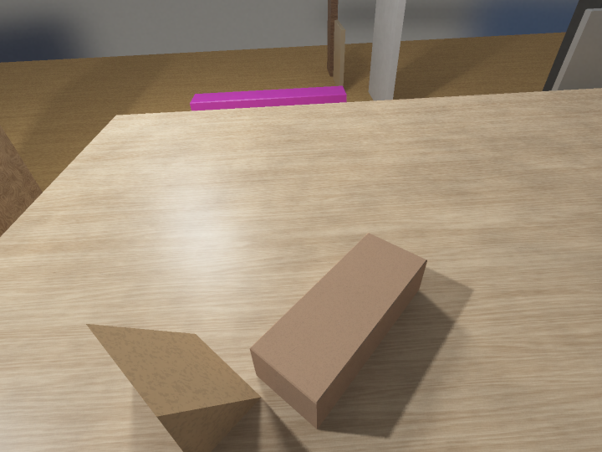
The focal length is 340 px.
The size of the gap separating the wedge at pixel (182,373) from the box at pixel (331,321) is 0.8 centimetres.
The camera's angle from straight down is 50°.
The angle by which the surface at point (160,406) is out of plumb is 36°.
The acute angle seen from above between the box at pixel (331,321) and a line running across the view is 50°.
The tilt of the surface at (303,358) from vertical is 90°.
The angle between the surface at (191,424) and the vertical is 0°.
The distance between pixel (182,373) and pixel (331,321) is 10.0 centimetres.
